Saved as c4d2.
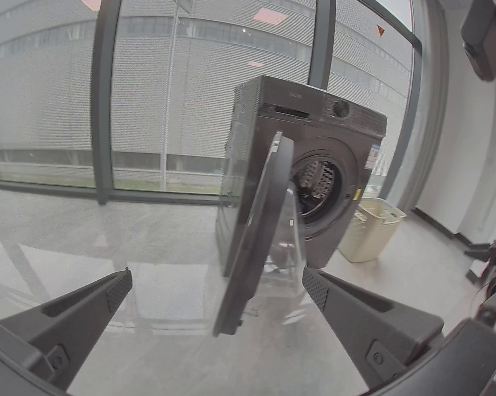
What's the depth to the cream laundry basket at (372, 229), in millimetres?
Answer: About 963 mm
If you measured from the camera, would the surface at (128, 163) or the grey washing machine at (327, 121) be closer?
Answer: The grey washing machine at (327, 121)
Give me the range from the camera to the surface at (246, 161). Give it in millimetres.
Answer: About 584 mm
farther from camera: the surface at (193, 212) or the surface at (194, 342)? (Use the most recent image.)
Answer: The surface at (193, 212)
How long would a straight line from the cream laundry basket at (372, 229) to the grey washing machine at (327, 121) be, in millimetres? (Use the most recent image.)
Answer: About 735 mm
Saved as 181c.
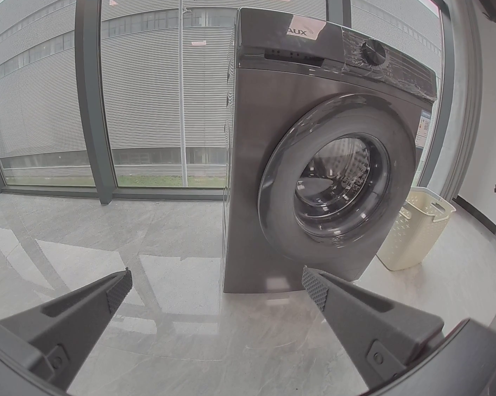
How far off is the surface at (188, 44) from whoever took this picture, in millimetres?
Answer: About 758 mm
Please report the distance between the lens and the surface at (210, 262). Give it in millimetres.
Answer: About 775 mm
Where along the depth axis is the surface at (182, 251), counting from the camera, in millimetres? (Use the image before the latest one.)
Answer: About 904 mm
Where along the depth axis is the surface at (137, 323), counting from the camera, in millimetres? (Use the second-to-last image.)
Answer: About 517 mm
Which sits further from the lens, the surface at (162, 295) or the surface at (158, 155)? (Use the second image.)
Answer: The surface at (158, 155)
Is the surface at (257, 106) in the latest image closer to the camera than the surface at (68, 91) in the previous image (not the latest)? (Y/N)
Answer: Y
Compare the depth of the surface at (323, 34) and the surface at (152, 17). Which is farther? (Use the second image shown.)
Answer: The surface at (152, 17)
